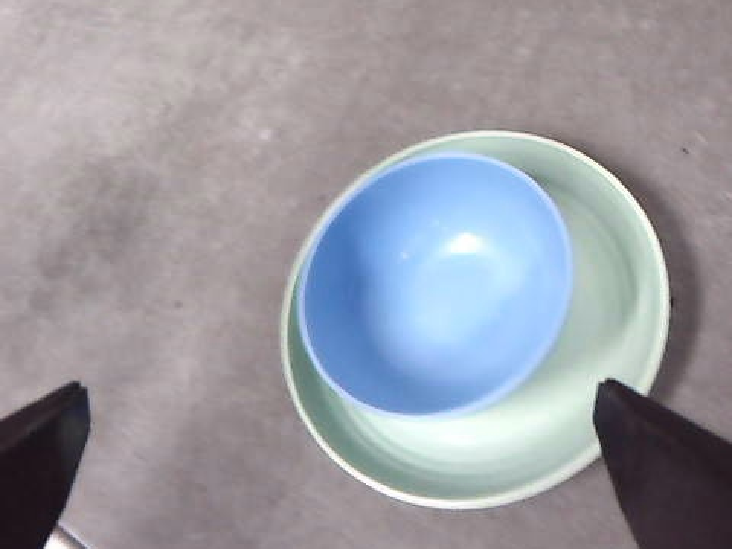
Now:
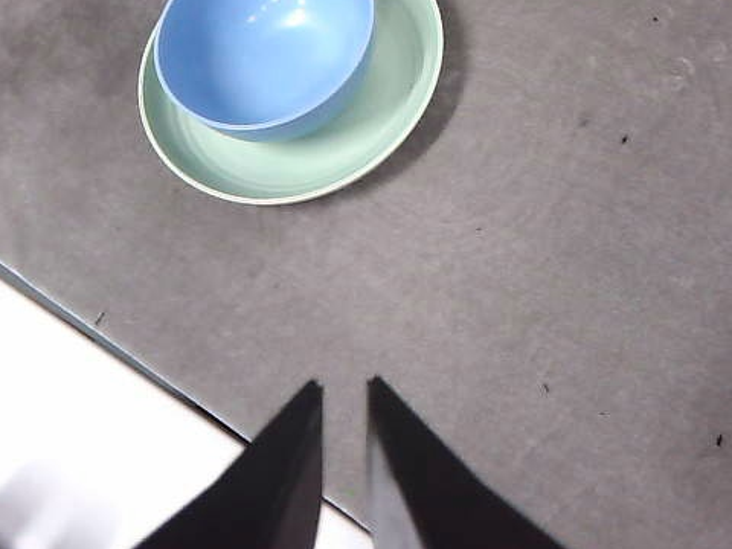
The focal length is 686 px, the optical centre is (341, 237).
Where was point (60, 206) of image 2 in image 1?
[89, 437]
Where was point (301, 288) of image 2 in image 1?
[328, 521]
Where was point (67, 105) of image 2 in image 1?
[95, 326]
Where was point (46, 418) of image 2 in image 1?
out of view
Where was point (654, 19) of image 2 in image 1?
[689, 152]
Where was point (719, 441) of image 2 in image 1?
out of view
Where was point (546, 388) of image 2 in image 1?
out of view
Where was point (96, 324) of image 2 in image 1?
out of view
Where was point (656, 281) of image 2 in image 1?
out of view
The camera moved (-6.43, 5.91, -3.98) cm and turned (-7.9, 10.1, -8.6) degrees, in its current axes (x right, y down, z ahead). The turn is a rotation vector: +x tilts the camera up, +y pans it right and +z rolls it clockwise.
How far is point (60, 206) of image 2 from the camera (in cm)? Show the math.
In image 1: (89, 437)
Lens distortion: small
Without the rotation = (89, 437) rotated by (7.9, -10.1, 8.6) degrees = (-72, 300)
Parallax in x = -72 - 60 = -132 px
Pixels from centre = -72 - 341 = -413 px
Depth = (focal length · move right - pixels from centre · move ahead) / parallax = (686 · (-6.43) - (-413) · (-3.98)) / (-132) = (-4410.98 - 1643.74) / (-132) = -6054.72 / (-132) = 45.9 cm
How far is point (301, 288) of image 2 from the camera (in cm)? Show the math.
In image 1: (328, 521)
Lens distortion: small
Without the rotation = (328, 521) rotated by (7.9, -10.1, 8.6) degrees = (174, 407)
Parallax in x = 174 - 301 = -127 px
Pixels from centre = 174 - 341 = -167 px
Depth = (focal length · move right - pixels from centre · move ahead) / parallax = (686 · (-6.43) - (-167) · (-3.98)) / (-127) = (-4410.98 - 664.66) / (-127) = -5075.64 / (-127) = 40.0 cm
